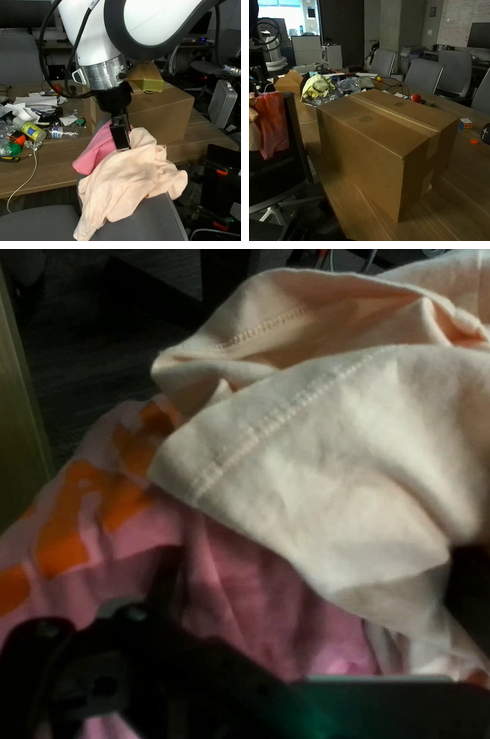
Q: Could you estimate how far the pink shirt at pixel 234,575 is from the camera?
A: Roughly 152 millimetres.
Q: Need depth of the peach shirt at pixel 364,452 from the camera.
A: That's 130 millimetres.
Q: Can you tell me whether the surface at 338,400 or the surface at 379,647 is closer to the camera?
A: The closer one is the surface at 338,400.
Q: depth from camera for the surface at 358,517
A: 137 millimetres from the camera.
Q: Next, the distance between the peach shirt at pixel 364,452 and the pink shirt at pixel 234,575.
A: I get 54 millimetres.
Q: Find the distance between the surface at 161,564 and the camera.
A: Maybe 142 millimetres.
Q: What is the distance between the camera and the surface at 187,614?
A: The surface at 187,614 sits about 152 millimetres away.
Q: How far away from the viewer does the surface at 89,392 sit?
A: It's 1233 millimetres away.
